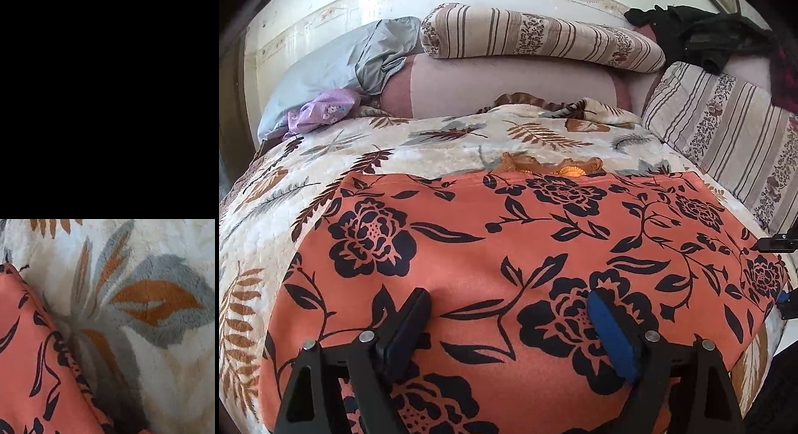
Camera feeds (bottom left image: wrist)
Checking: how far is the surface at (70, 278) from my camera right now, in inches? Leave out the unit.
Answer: 7.5
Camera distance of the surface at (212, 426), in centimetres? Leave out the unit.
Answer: 8.9
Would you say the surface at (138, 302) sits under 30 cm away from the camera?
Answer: yes
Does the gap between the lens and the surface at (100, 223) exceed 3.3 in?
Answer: yes
